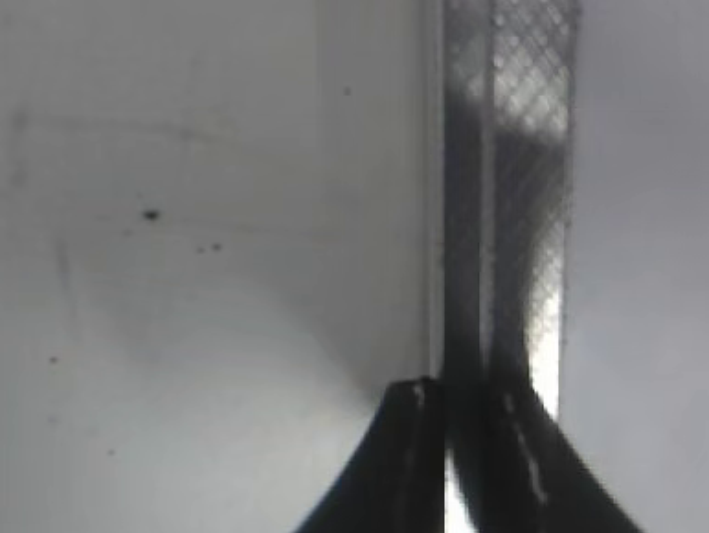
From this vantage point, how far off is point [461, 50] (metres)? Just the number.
0.106
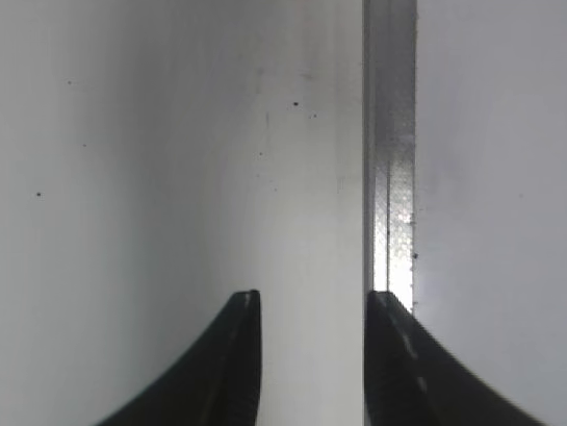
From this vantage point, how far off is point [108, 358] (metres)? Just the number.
0.230
